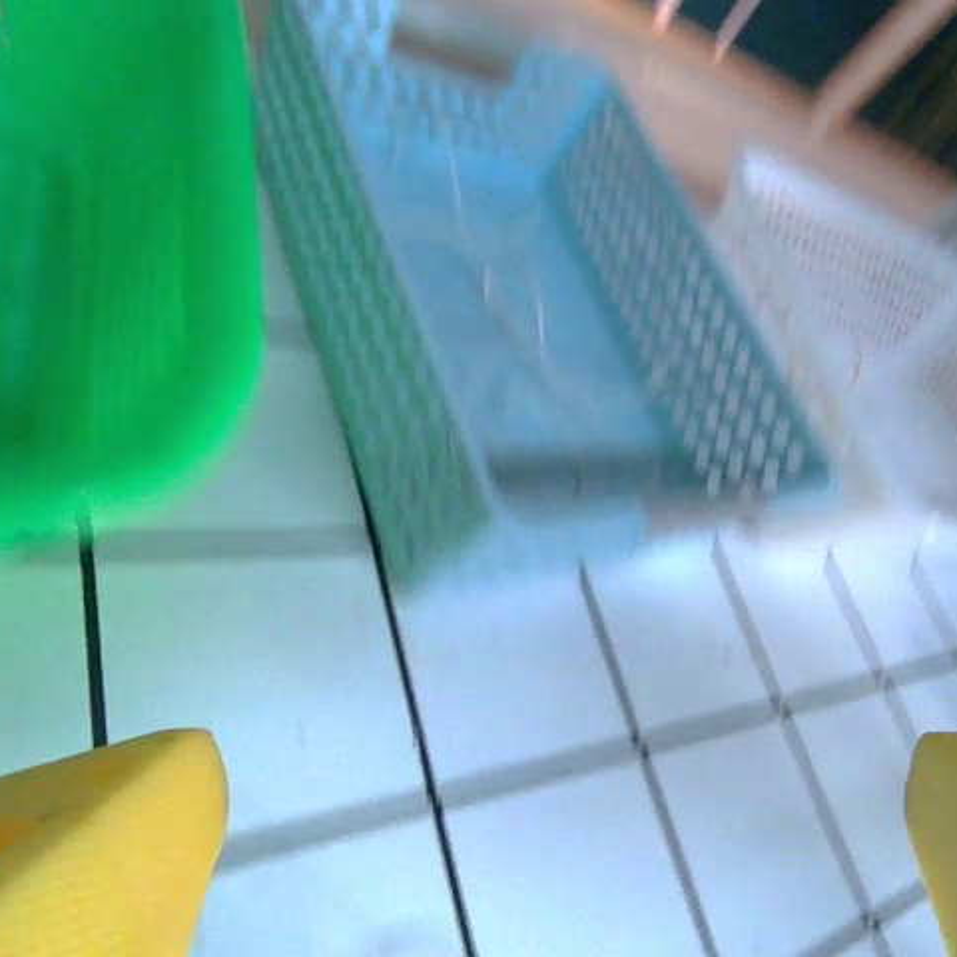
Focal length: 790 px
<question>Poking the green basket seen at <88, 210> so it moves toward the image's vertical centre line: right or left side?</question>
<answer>left</answer>
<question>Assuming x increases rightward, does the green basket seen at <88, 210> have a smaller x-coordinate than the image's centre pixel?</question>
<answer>yes</answer>
